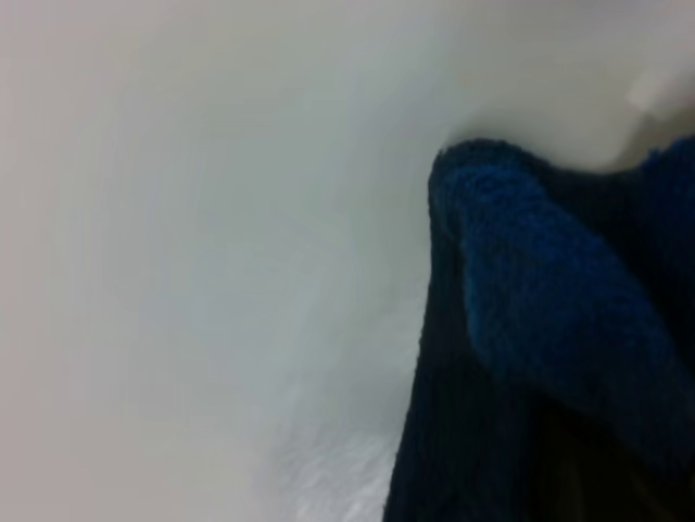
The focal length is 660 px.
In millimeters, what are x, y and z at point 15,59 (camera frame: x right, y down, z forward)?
(-66, -42, 136)

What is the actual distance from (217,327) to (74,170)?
0.044 m

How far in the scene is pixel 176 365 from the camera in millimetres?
141

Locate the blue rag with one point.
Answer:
[543, 327]

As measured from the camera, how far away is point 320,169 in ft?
0.428

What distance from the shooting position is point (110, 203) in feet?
0.452

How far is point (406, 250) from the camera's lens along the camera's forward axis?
5.15 inches

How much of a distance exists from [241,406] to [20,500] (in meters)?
0.058

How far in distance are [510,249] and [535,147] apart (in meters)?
0.020

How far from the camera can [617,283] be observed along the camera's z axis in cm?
11.4

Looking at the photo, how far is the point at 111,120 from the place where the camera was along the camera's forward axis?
0.443ft

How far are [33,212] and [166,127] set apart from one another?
0.114ft

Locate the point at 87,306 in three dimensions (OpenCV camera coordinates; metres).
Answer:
(-0.054, 0.008, 0.142)

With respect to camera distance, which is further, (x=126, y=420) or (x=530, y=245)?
(x=126, y=420)

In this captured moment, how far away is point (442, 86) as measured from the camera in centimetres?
12.5

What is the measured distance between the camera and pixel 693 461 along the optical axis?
10.5 centimetres
